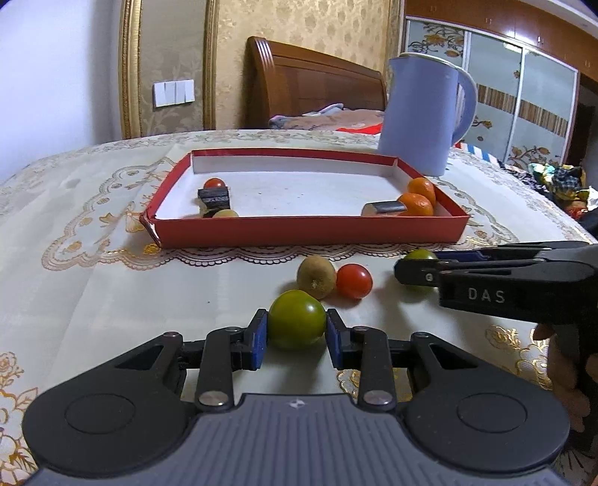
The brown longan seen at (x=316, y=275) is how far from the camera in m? 0.186 metres.
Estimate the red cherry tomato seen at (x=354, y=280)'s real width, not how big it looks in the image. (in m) I'd say 0.026 metres.
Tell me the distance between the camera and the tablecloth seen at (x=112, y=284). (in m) Depth: 0.185 metres.
